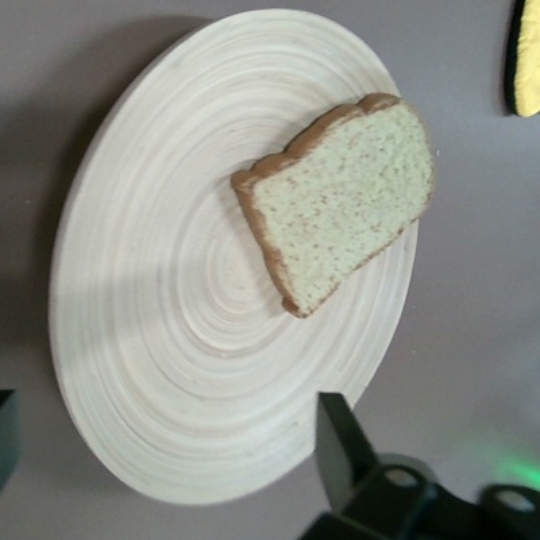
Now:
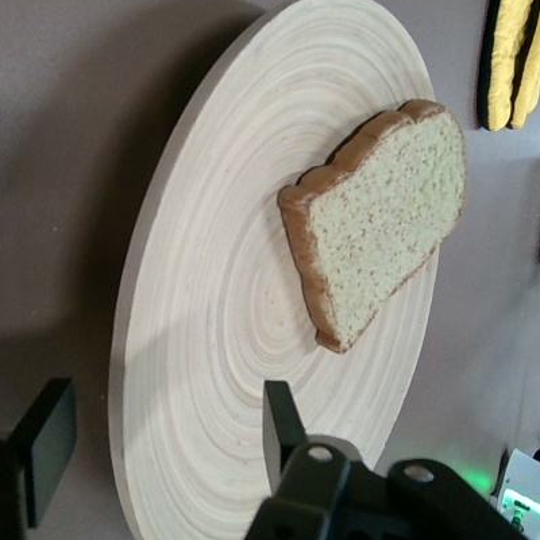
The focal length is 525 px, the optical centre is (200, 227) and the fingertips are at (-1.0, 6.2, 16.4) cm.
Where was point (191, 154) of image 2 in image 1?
[114, 145]
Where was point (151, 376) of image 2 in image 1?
[94, 315]
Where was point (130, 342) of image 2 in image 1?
[63, 283]
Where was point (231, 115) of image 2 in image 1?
[161, 114]
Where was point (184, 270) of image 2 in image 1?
[127, 235]
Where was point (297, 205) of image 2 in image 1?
[243, 187]
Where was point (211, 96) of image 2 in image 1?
[128, 102]
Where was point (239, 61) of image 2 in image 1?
[156, 73]
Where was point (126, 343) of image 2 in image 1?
[59, 283]
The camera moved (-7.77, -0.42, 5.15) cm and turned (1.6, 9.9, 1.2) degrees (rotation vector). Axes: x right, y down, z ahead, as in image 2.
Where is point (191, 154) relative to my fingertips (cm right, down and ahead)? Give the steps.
Same point in image 1: (114, 145)
Lens distortion: small
Corrected for the turn = (114, 145) rotated by (-1.6, -9.9, -1.2) degrees = (16, 160)
Disparity in x = 16 - 191 = -175 px
Pixels from centre = 16 - 200 = -184 px
Depth = (focal length * move right - pixels from centre * move ahead) / disparity = (525 * (-7.77) - (-184) * 5.15) / (-175) = (-4079.25 - (-947.6)) / (-175) = -3131.65 / (-175) = 17.9 cm
Right of the camera = (x - centre x) * depth / focal length = (191 - 200) * 17.9 / 525 = -0.3 cm
Down from the camera = (y - centre y) * depth / focal length = (154 - 227) * 17.9 / 525 = -2.5 cm
Offset = (right, down, depth) - fingertips = (-0.3, -2.5, 17.9) - (-1.0, 6.2, 16.4) = (0.7, -8.7, 1.5) cm
Between the fingers? no
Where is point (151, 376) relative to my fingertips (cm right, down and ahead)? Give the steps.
Same point in image 1: (94, 315)
Lens distortion: small
Corrected for the turn = (94, 315) rotated by (-1.6, -9.9, -1.2) degrees = (-4, 338)
Disparity in x = -4 - 151 = -155 px
Pixels from centre = -4 - 200 = -204 px
Depth = (focal length * move right - pixels from centre * move ahead) / disparity = (525 * (-7.77) - (-204) * 5.15) / (-155) = (-4079.25 - (-1050.6)) / (-155) = -3028.65 / (-155) = 19.5 cm
Right of the camera = (x - centre x) * depth / focal length = (151 - 200) * 19.5 / 525 = -1.8 cm
Down from the camera = (y - centre y) * depth / focal length = (376 - 227) * 19.5 / 525 = 5.5 cm
Offset = (right, down, depth) - fingertips = (-1.8, 5.5, 19.5) - (-1.0, 6.2, 16.4) = (-0.8, -0.7, 3.1) cm
Between the fingers? no
